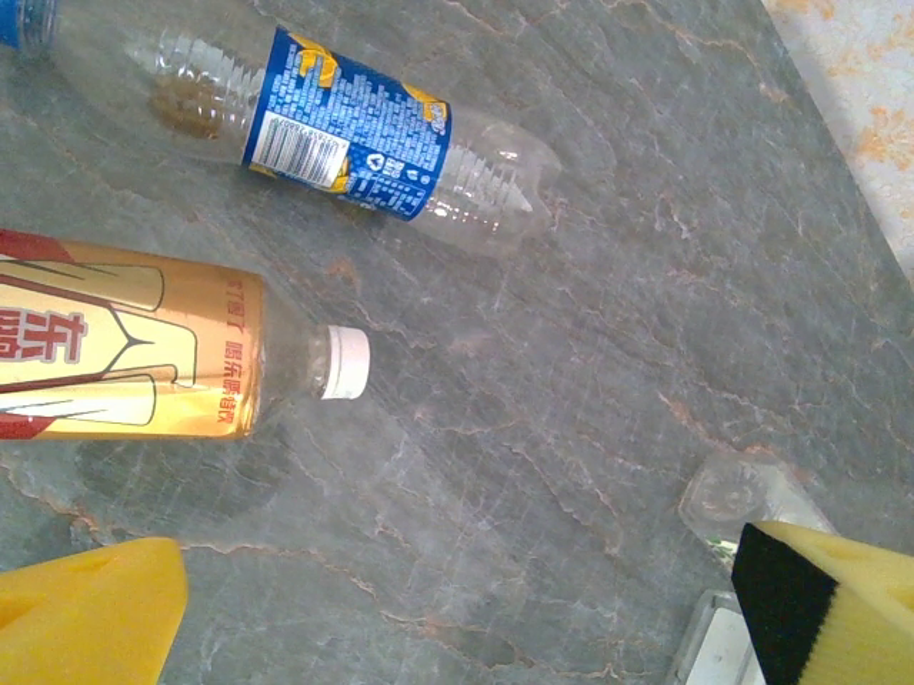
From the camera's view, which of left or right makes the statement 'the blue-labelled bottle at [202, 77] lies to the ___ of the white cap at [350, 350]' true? left
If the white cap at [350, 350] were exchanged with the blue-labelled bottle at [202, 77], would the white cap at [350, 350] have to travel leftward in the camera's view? yes
